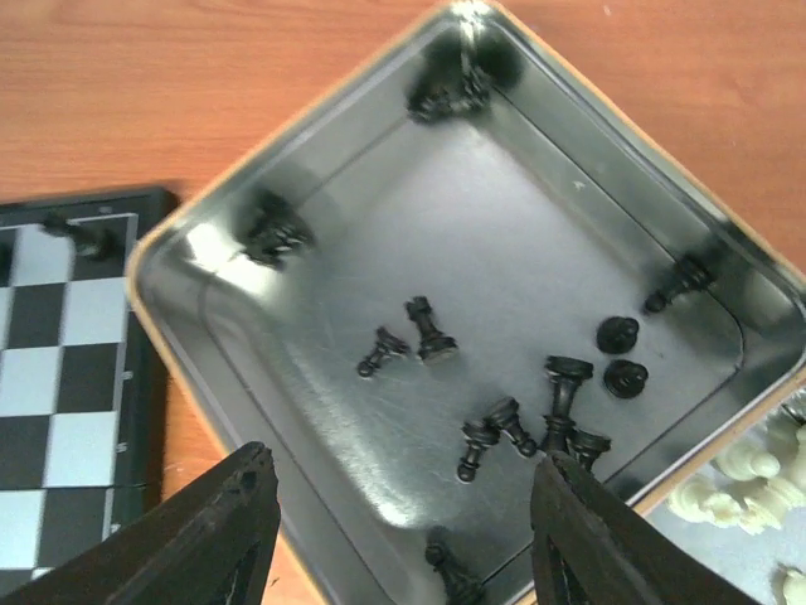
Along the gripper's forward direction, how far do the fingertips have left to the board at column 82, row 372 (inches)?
4 in
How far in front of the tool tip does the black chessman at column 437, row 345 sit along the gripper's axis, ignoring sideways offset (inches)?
4 in
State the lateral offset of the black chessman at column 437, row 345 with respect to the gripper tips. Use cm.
Right 1 cm
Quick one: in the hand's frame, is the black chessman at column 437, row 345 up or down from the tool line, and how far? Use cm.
Down 4 cm
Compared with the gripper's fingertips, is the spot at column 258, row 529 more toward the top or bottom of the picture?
Bottom
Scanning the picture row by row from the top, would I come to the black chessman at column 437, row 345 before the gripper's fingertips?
Yes
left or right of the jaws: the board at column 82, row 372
Left
